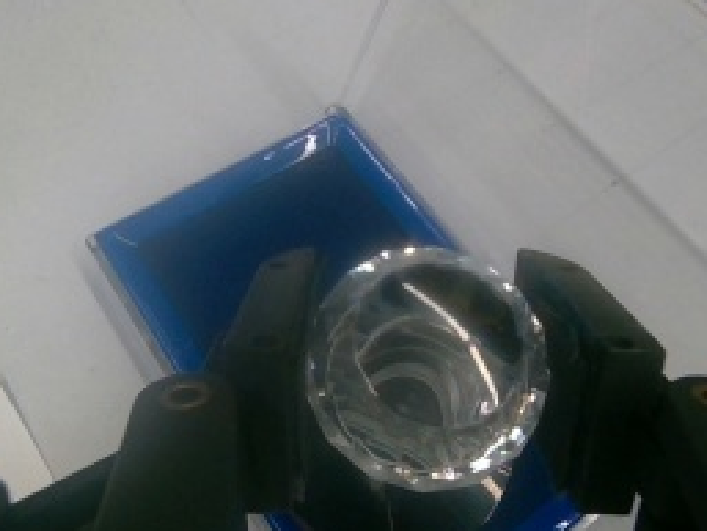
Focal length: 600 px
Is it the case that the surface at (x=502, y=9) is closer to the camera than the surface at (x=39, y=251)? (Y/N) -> N
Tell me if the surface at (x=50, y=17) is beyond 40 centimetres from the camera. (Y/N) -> N
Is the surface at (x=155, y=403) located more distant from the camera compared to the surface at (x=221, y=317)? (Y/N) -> N
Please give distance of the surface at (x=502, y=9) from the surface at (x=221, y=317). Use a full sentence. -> Measured point to point, the surface at (x=502, y=9) and the surface at (x=221, y=317) are 17.3 centimetres apart.
